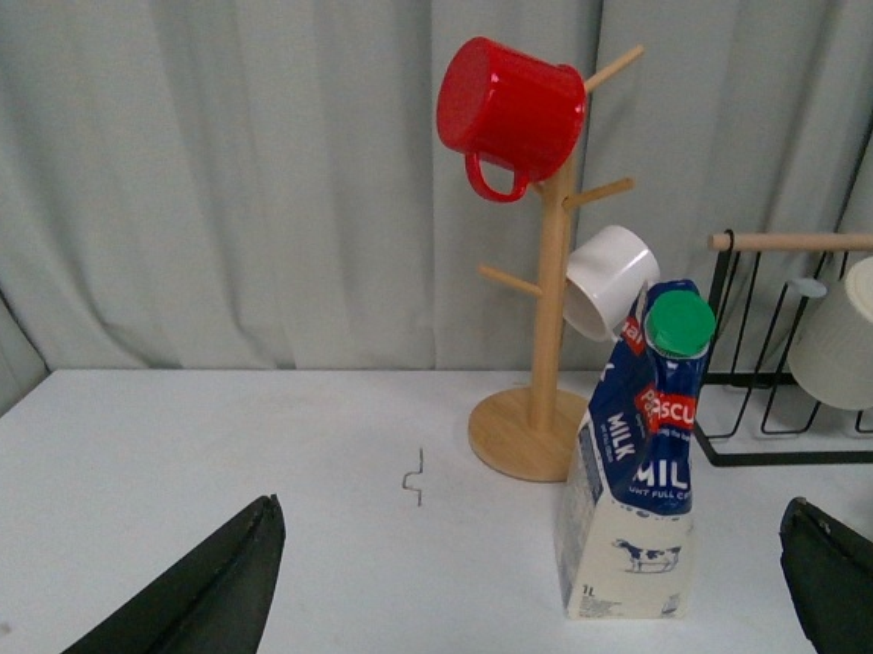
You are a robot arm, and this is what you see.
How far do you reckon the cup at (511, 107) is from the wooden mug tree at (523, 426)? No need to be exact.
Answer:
About 27 cm
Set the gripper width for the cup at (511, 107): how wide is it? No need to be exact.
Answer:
About 9 cm
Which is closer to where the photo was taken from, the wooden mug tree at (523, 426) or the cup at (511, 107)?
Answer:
The cup
